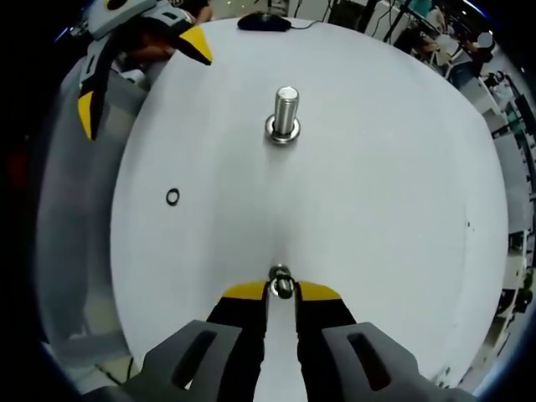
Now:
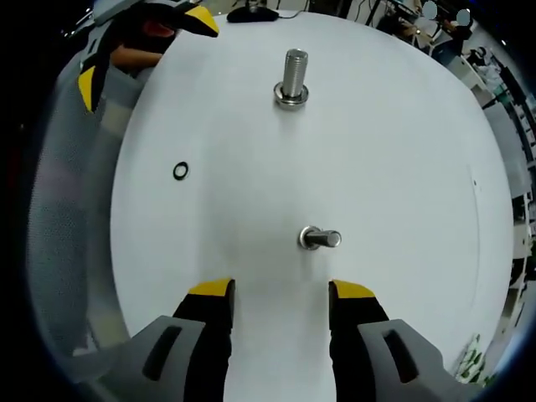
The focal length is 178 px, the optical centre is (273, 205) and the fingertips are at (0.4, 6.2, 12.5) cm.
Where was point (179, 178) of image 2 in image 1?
[171, 203]
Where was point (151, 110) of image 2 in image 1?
[151, 126]
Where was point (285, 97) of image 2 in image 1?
[276, 133]
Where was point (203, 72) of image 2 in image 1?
[202, 91]
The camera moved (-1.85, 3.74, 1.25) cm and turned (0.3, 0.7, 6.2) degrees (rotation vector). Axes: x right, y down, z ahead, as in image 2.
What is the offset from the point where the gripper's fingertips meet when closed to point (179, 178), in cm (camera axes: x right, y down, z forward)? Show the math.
Same point in image 1: (171, 203)
Lens distortion: too large to triangulate
Depth ~ 15.2 cm
Right of the camera ~ -9.0 cm
Down from the camera ~ -2.6 cm
Offset = (right, down, depth) - fingertips = (-9.0, -2.6, 15.2) - (0.4, 6.2, 12.5) = (-9.4, -8.8, 2.7) cm
Would closing now pinch that exact spot? no
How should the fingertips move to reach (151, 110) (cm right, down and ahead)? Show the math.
Same point in image 1: (151, 126)
Lens distortion: too large to triangulate
Depth ~ 16.8 cm
Right of the camera ~ -16.1 cm
Down from the camera ~ -12.4 cm
Offset = (right, down, depth) - fingertips = (-16.1, -12.4, 16.8) - (0.4, 6.2, 12.5) = (-16.5, -18.6, 4.3) cm
Would closing now pinch that exact spot? no
